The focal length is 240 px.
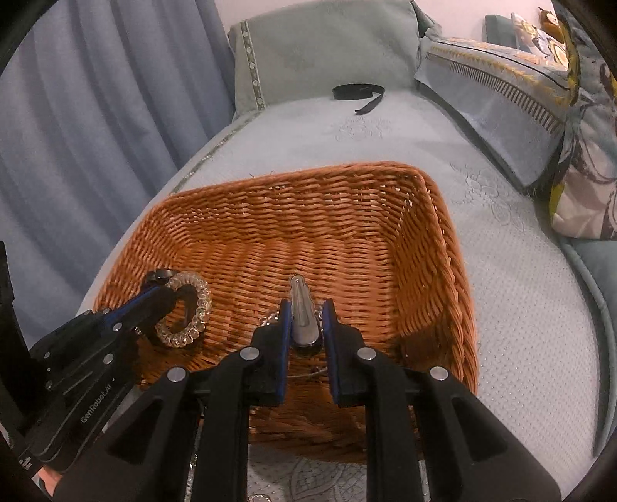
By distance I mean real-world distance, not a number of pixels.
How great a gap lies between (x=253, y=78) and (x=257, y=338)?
1.029 meters

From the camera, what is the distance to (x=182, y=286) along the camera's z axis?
0.165m

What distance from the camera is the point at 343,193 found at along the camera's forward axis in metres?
0.193

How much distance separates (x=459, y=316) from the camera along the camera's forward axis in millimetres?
88

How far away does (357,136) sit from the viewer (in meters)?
0.394

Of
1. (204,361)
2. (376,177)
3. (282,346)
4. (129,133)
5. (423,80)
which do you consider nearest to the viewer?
(282,346)

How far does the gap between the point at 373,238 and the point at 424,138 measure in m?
0.295

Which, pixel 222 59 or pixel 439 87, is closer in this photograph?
pixel 439 87

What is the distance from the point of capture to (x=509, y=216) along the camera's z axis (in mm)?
205

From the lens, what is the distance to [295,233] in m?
0.219

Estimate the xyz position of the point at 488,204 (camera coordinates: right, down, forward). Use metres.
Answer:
(0.219, -0.057, 0.223)

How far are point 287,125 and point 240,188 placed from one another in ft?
1.370

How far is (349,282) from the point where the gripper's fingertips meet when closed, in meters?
0.059

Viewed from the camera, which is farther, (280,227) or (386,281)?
(280,227)

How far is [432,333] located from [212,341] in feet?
0.497

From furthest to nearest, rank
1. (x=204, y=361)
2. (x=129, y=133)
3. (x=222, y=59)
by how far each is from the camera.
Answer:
(x=222, y=59) → (x=129, y=133) → (x=204, y=361)

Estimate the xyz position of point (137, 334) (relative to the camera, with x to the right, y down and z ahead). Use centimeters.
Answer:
(-10.0, 5.0, 10.7)

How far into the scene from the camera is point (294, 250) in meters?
0.212

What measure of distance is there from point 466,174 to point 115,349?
1.315 ft

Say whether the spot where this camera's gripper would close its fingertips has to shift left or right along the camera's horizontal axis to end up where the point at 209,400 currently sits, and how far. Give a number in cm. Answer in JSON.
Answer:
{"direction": "left", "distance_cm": 2.9}

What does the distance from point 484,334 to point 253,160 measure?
1.418 feet

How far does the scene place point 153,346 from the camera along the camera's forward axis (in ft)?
0.500

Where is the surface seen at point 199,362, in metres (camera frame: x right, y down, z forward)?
(-0.083, 0.085, 0.153)

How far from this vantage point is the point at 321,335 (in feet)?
0.353

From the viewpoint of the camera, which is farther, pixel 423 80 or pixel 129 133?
pixel 423 80

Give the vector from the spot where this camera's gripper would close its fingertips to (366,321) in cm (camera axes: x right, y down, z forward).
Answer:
(3.9, 1.2, 2.4)

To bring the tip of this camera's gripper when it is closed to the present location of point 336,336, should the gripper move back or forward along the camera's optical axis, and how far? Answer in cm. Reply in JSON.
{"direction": "back", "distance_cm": 4.1}
